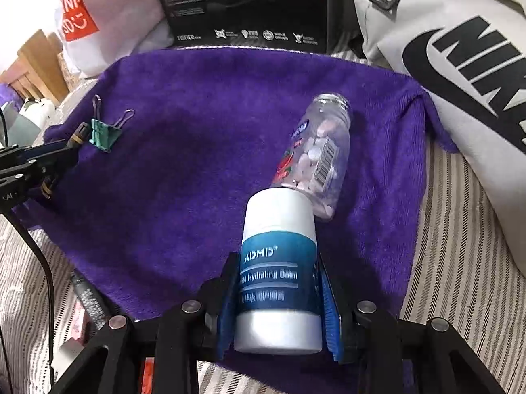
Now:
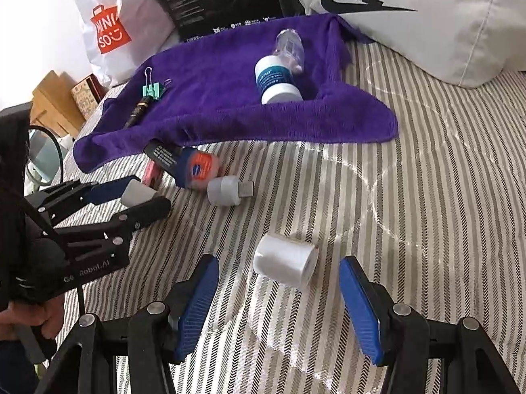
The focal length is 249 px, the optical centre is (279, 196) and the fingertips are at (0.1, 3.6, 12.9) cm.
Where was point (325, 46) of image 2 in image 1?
[390, 154]
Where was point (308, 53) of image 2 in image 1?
[354, 148]
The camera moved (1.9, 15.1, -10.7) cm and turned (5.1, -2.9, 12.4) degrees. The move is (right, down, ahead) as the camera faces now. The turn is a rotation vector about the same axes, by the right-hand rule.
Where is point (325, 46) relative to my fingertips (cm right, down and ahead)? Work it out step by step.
Same point in image 1: (390, 154)
Lens distortion: too large to triangulate
Estimated depth ≈ 25.7 cm
Right of the camera ≈ 5.5 cm
Down from the camera ≈ -18.2 cm
Offset = (right, down, depth) − fingertips = (5.5, -18.2, 25.7) − (0.1, 3.6, 12.9) = (5.4, -21.8, 12.8) cm
Between the fingers? no
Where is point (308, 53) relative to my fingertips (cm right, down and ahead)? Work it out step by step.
Same point in image 1: (354, 148)
Lens distortion: too large to triangulate
Estimated depth ≈ 26.8 cm
Right of the camera ≈ 3.6 cm
Down from the camera ≈ -17.7 cm
Offset = (right, down, depth) − fingertips = (3.6, -17.7, 26.8) − (0.1, 3.6, 12.9) = (3.5, -21.3, 13.9) cm
Between the fingers? no
